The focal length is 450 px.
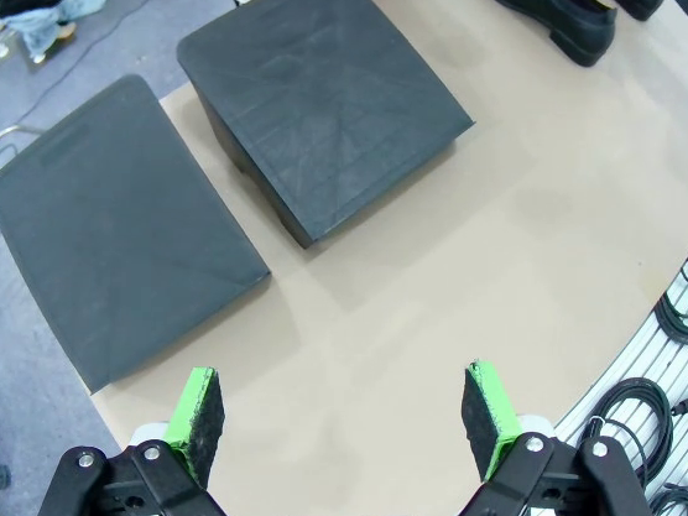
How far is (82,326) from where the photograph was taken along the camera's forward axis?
37.1 cm

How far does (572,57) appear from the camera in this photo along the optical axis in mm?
540

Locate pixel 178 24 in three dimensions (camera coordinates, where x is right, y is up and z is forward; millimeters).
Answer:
(-691, 988, 1620)

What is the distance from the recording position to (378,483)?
40.9cm

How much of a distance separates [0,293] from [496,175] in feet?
5.57

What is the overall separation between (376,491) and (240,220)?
32.1 centimetres

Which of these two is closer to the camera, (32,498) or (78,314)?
(78,314)

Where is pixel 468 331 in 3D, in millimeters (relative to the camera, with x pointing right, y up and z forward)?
(130, -76, 450)

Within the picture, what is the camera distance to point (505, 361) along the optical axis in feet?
1.45

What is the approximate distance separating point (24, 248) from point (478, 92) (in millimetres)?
552

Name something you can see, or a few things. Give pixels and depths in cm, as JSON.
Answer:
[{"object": "stands", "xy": [323, 88], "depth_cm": 42.4}]

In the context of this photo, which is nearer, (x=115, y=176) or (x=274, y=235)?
(x=115, y=176)

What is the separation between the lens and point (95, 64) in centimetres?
157.9

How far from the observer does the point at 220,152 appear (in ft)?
1.65

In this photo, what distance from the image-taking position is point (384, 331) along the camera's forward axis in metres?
0.45

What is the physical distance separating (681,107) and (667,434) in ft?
1.68

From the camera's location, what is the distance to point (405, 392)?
43.4 cm

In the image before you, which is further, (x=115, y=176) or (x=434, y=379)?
(x=434, y=379)
